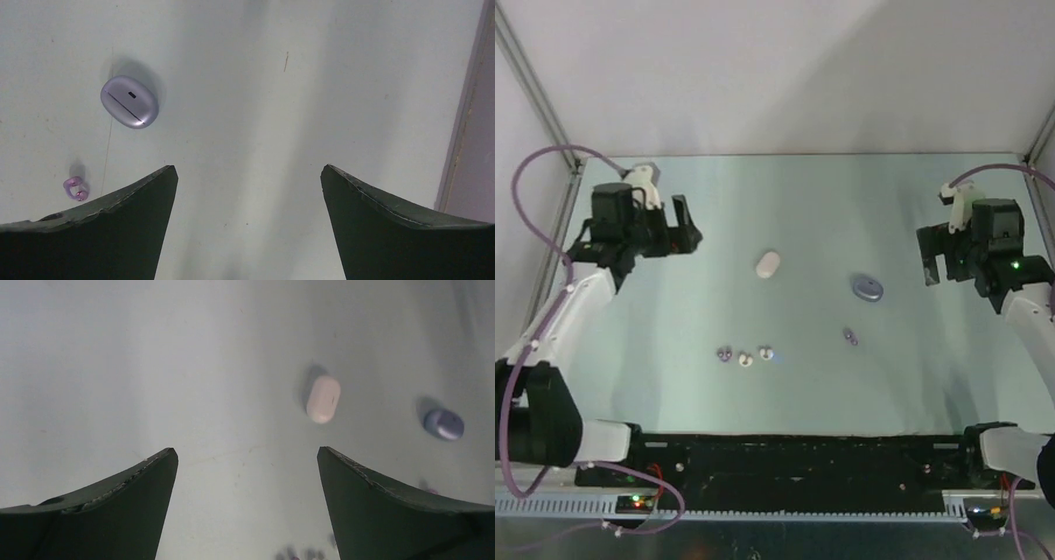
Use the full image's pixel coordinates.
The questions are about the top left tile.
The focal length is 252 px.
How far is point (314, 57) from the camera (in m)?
0.314
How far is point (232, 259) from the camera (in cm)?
31.5
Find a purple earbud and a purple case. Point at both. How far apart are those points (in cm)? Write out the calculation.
Purple earbud: at (76, 188), depth ≈ 28.7 cm
Purple case: at (129, 101), depth ≈ 26.8 cm
Difference in the image plane ≈ 12.0 cm
Depth difference = 28.7 - 26.8 = 1.9 cm
Total distance = sqrt(difference in the image plane^2 + depth difference^2) = sqrt(12.0^2 + 1.9^2) = 12.1 cm
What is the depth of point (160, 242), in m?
0.122
